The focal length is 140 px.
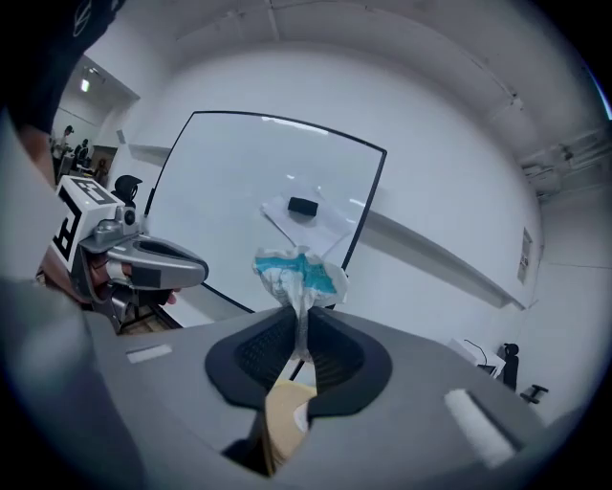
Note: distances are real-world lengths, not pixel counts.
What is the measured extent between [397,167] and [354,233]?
21.58 inches

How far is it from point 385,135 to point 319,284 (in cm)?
105.2

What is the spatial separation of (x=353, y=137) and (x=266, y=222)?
0.551 m

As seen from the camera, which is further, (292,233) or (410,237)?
(410,237)

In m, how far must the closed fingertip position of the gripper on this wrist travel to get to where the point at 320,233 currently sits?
0.472

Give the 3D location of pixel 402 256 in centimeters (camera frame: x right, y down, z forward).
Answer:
(63.7, 10.0, 86.0)

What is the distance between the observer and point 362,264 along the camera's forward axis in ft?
2.864

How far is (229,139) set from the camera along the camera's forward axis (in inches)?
23.59

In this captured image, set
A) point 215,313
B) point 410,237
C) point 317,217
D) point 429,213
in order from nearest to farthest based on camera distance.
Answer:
point 317,217 → point 429,213 → point 410,237 → point 215,313

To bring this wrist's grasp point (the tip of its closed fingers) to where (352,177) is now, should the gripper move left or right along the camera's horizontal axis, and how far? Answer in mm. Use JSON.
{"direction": "right", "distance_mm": 198}

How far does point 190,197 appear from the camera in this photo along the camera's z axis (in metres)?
0.617

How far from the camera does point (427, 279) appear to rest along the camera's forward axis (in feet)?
2.781

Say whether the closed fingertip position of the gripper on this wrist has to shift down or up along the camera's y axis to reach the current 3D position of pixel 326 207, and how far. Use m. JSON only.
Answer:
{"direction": "up", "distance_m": 0.192}

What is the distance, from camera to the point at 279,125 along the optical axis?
0.582 meters

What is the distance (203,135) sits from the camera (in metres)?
0.614

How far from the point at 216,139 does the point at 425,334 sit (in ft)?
6.327

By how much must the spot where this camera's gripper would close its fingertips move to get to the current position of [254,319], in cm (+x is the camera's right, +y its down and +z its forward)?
(-2.5, -0.6, -2.7)

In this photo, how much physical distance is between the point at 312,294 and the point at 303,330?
0.030 m

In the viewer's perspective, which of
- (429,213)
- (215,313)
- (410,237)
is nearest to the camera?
(429,213)

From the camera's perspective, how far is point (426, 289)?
0.847 m

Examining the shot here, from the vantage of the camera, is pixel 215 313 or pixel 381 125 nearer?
pixel 381 125

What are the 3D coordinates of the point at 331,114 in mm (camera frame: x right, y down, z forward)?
(158, -813, 739)

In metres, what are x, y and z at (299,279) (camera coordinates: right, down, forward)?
(-0.005, 0.029, 0.109)

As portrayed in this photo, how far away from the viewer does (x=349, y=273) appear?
87.7 centimetres

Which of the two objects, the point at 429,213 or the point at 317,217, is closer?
the point at 317,217

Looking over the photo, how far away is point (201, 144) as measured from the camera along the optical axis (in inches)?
24.17

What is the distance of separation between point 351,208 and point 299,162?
0.294 m
